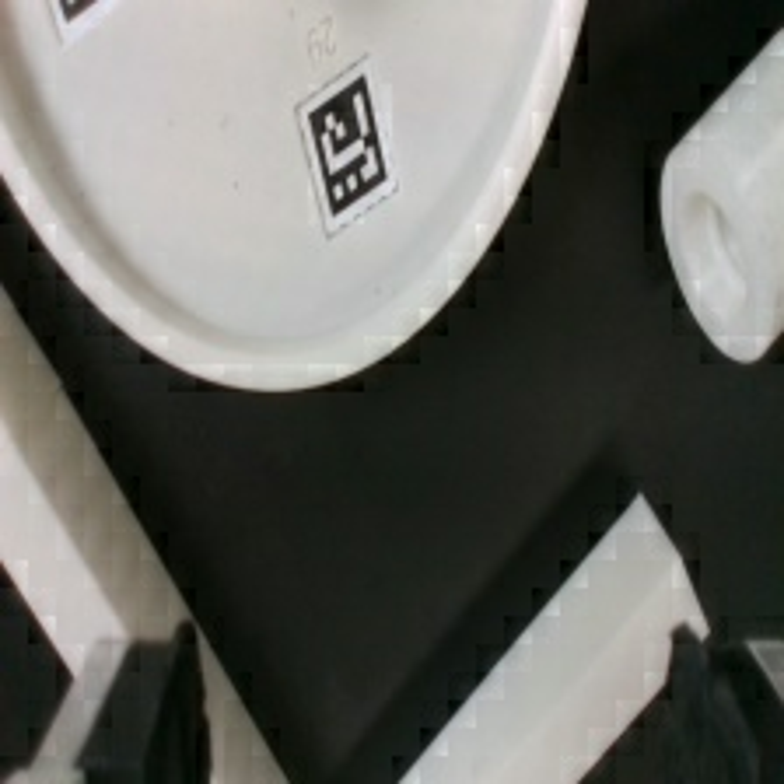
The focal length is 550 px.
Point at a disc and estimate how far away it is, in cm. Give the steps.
Position in the image: (246, 176)
Opposite edges: (15, 196), (516, 196)
Size in the image = 516 - 15 = 501 px
Physical size ≈ 15.4 cm
Depth = focal length · physical size / size in the image = 550 · 15.4 / 501 = 16.9 cm
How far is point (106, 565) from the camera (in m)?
0.185
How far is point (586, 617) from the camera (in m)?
0.198
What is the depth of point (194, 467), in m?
0.200
